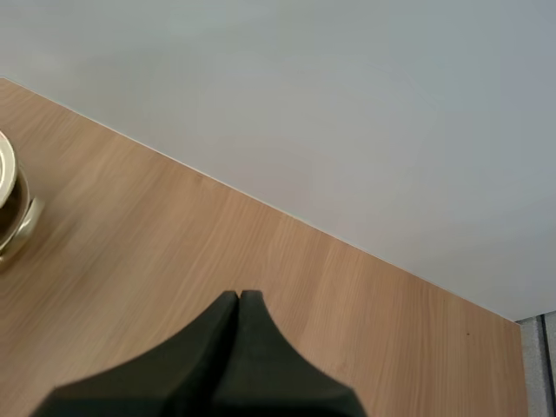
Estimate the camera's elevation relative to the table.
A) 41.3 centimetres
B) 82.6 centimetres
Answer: A
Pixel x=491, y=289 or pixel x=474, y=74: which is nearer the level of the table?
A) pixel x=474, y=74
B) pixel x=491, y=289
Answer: B
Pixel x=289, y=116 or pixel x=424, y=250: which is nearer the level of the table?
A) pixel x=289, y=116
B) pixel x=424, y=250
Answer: B
